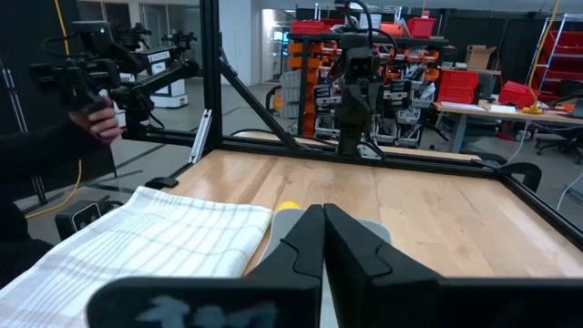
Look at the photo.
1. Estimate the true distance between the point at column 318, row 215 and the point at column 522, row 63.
14.1 feet
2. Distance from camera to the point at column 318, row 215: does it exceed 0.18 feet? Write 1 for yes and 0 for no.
1
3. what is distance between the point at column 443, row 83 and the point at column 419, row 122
1.1 feet
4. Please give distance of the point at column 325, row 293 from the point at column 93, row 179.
7.5 feet
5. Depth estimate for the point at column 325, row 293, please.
1.1 feet
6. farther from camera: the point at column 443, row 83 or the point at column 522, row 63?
the point at column 522, row 63
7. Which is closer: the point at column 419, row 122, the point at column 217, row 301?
the point at column 217, row 301
